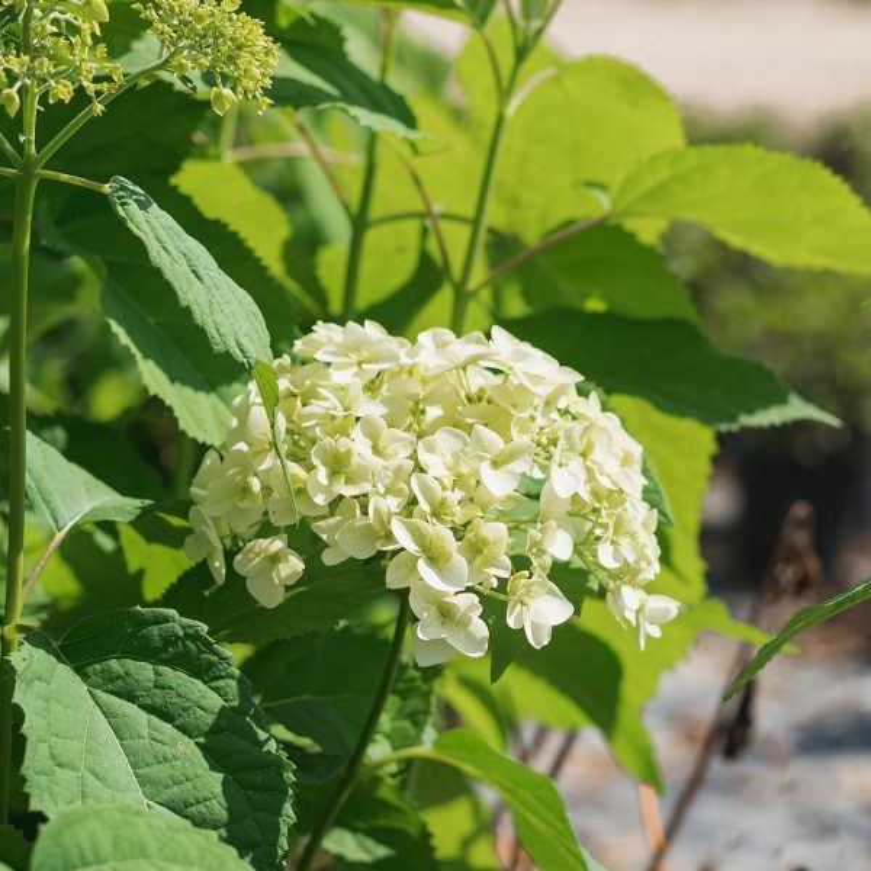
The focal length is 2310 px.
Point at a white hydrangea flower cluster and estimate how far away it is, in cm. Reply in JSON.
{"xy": [434, 482], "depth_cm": 63.8}
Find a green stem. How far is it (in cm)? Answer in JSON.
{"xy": [367, 186], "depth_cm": 85.4}
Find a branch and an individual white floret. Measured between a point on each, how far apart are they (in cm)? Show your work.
Branch: at (360, 743), depth ≈ 70.1 cm
Individual white floret: at (208, 542), depth ≈ 66.7 cm
Offset across the image ≈ 7.6 cm
Depth offset = 70.1 - 66.7 = 3.4 cm
Total distance = √(offset across the image² + depth offset²) = √(7.6² + 3.4²) = 8.3 cm
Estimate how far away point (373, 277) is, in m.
0.918
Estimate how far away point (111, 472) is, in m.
0.790
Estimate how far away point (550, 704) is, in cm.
92.2
